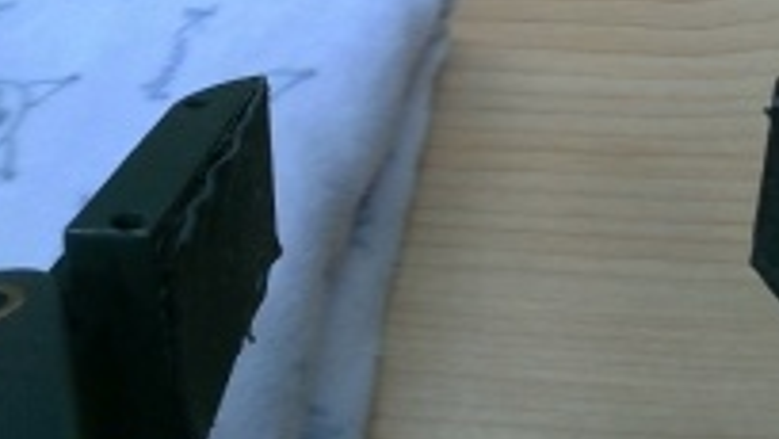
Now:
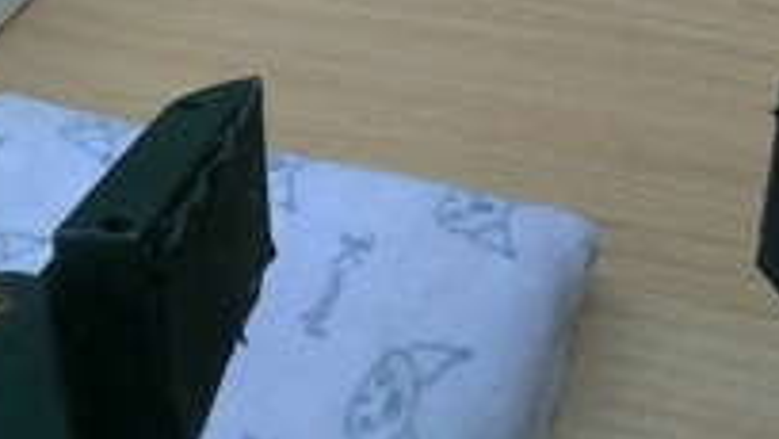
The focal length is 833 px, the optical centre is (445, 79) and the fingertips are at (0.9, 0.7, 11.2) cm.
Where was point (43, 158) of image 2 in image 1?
out of view
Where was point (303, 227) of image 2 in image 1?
[145, 7]
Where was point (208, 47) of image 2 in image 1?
out of view
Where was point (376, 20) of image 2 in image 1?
out of view
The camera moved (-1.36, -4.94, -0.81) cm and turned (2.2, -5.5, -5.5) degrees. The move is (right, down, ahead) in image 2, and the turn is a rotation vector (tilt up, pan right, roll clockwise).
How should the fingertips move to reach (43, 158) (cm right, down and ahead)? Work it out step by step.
In image 1: out of view, so can't triangulate
Depth by eye: about 22.5 cm
Right of the camera = (x - centre x) * depth / focal length = (43 - 445) * 22.5 / 833 = -10.9 cm
Down from the camera = (y - centre y) * depth / focal length = (158 - 79) * 22.5 / 833 = 2.1 cm
Offset = (right, down, depth) - fingertips = (-10.9, 2.1, 22.5) - (0.9, 0.7, 11.2) = (-11.8, 1.4, 11.3) cm
Is that point where the fingertips would close? no
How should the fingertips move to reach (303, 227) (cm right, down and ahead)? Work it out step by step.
In image 1: (145, 7)
Lens distortion: small
With the camera's turn undone = (145, 7) rotated by (-2.2, 5.5, 5.5) degrees = (240, 17)
Disparity in y = 17 - 227 = -210 px
Pixels from centre = 17 - 79 = -62 px
Depth = (focal length * move down - pixels from centre * move ahead) / disparity = (833 * (-4.94) - (-62) * (-0.81)) / (-210) = (-4115.02 - 50.22) / (-210) = -4165.24 / (-210) = 19.8 cm
Right of the camera = (x - centre x) * depth / focal length = (303 - 445) * 19.8 / 833 = -3.4 cm
Down from the camera = (y - centre y) * depth / focal length = (227 - 79) * 19.8 / 833 = 3.5 cm
Offset = (right, down, depth) - fingertips = (-3.4, 3.5, 19.8) - (0.9, 0.7, 11.2) = (-4.3, 2.8, 8.6) cm
Is that point where the fingertips would close? no
